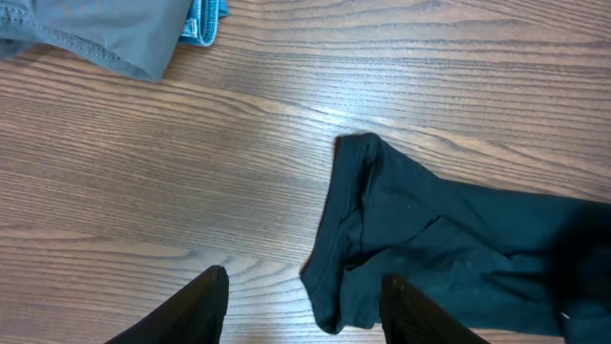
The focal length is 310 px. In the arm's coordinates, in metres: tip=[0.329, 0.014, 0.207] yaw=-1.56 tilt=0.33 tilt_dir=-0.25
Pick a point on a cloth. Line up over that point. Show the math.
Cloth: at (468, 239)
Spot straight below the gripper: (286, 175)
Gap right in the picture ≈ 0.186 m
Gap up in the picture ≈ -0.065 m
Picture right, in the arm's axes = (cos(yaw), sin(yaw)) = (cos(-1.56), sin(-1.56)) = (0.011, -1.000)
Picture up, in the arm's axes = (-sin(yaw), cos(yaw)) = (1.000, 0.011)
Move = gap right * picture right + gap up * picture up = 0.186 * (0.011, -1.000) + (-0.065) * (1.000, 0.011) = (-0.063, -0.187) m
New position = tip + move = (0.329, 0.014) + (-0.063, -0.187) = (0.266, -0.173) m
Length of the move = sqrt((-0.063)^2 + (-0.187)^2) = 0.197 m
Lined up to begin with (within 0.02 m)? 0.197 >= 0.02, so no
